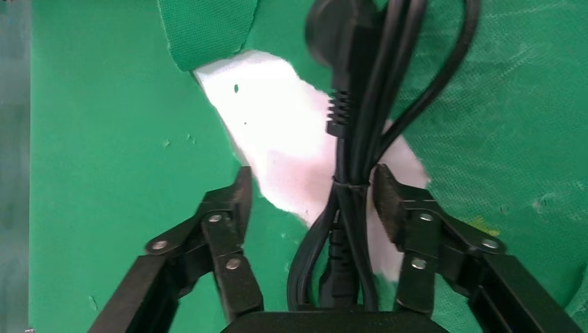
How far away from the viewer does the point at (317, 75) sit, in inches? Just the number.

6.8

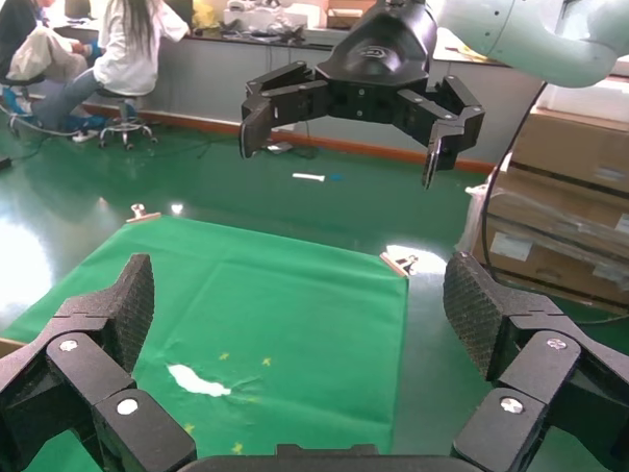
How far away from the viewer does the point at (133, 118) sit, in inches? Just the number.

133.4

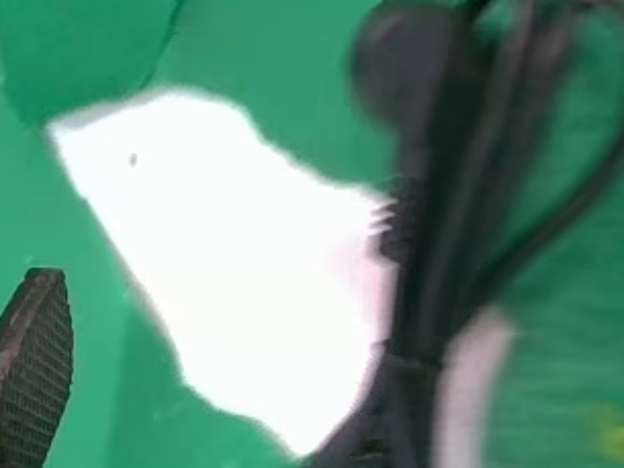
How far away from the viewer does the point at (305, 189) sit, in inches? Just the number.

10.3

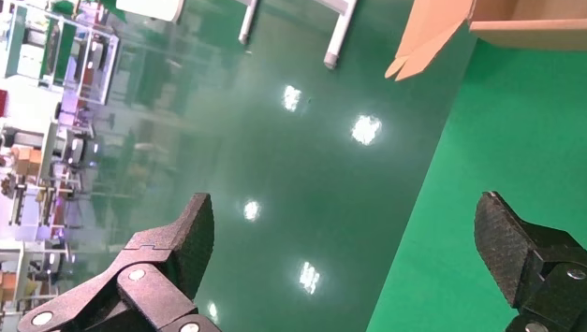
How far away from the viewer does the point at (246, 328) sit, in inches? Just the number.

84.8

